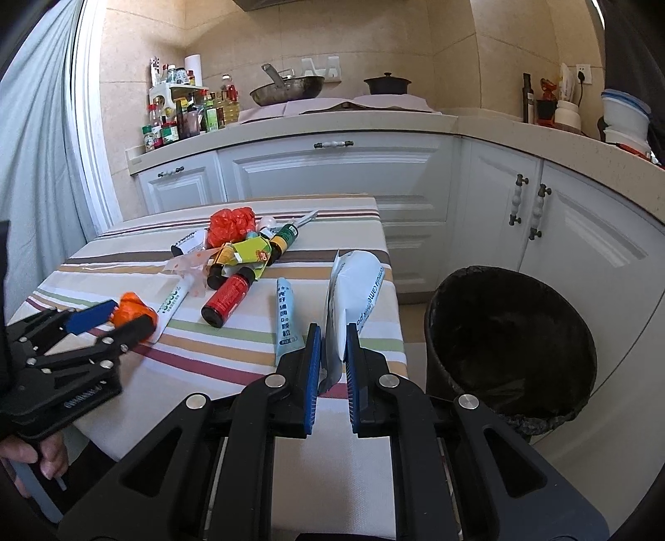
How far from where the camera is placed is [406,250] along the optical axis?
92.1cm

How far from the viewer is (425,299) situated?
105.1cm

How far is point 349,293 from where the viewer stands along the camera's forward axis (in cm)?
13.2

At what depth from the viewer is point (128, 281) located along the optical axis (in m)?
0.276

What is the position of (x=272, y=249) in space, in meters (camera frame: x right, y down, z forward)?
(-0.069, -0.021, 0.283)

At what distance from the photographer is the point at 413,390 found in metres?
0.071

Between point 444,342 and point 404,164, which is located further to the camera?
point 404,164

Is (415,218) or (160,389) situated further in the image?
(415,218)

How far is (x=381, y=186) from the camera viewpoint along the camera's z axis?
0.793m

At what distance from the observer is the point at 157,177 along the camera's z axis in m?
0.752

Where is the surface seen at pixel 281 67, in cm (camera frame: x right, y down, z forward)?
(-26.5, -101.7, 98.3)

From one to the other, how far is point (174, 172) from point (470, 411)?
973mm

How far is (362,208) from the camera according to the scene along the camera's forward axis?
428mm

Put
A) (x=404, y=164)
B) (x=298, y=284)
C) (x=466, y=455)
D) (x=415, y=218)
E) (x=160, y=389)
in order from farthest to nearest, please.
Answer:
(x=415, y=218) → (x=404, y=164) → (x=298, y=284) → (x=160, y=389) → (x=466, y=455)

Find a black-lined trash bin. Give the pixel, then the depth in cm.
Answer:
(511, 341), 35.9 cm

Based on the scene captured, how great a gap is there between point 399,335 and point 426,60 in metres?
1.403

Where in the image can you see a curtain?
[37,166]

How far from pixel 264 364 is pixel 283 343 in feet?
0.071

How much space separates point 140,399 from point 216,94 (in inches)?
55.23
